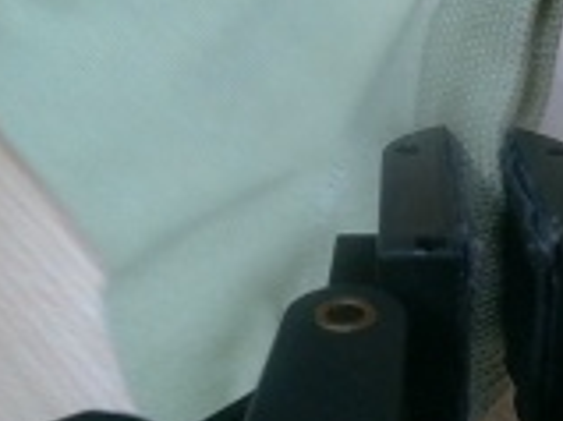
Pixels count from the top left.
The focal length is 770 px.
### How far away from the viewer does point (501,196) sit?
3.8in

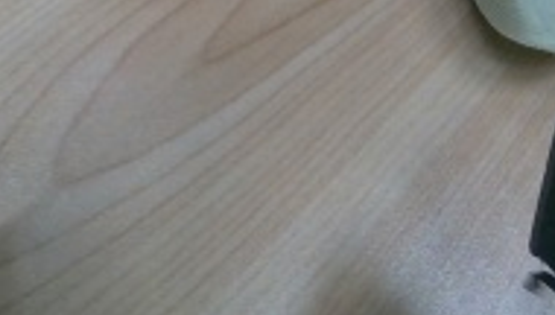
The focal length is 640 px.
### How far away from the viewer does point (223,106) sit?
4.9in

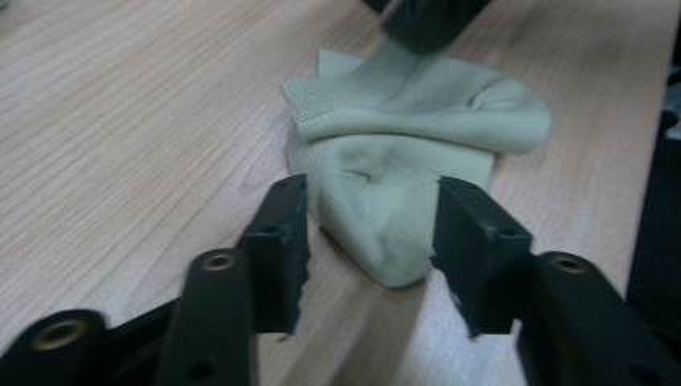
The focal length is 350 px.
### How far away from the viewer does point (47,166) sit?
4.6in

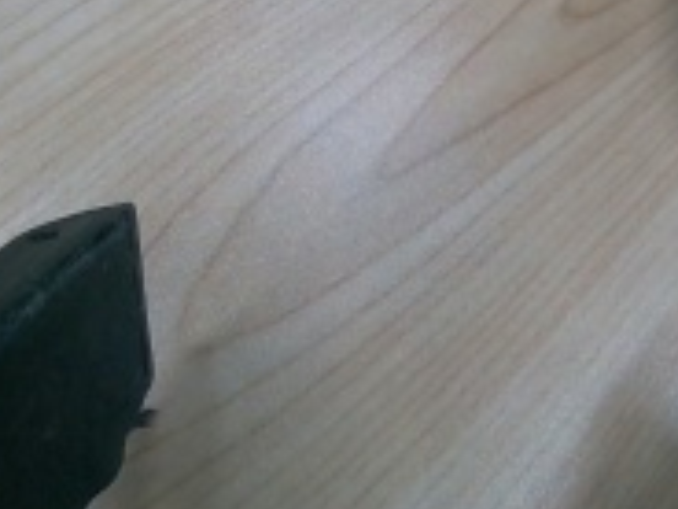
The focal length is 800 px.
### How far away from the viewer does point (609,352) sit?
4.4in

